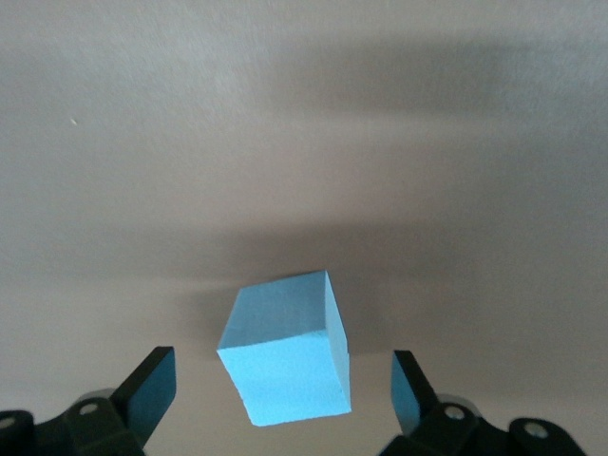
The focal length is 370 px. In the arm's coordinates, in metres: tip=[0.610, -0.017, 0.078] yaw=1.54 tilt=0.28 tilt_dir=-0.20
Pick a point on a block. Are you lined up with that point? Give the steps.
Block: at (285, 356)
Spot straight below the gripper: (289, 333)
Offset right in the image ≈ -0.003 m
Offset up in the image ≈ -0.012 m
Image right, in the arm's axes = (cos(yaw), sin(yaw)) = (cos(1.54), sin(1.54)) = (0.031, 1.000)
Image up, in the arm's axes = (-sin(yaw), cos(yaw)) = (-1.000, 0.031)
Move = offset right * image right + offset up * image up = -0.003 * (0.031, 1.000) + (-0.012) * (-1.000, 0.031) = (0.012, -0.003) m
Goal = tip + move = (0.610, -0.017) + (0.012, -0.003) = (0.622, -0.020) m
Length of the move = sqrt(0.012^2 + (-0.003)^2) = 0.012 m
Lined up (within 0.02 m)? 0.012 < 0.02, so yes
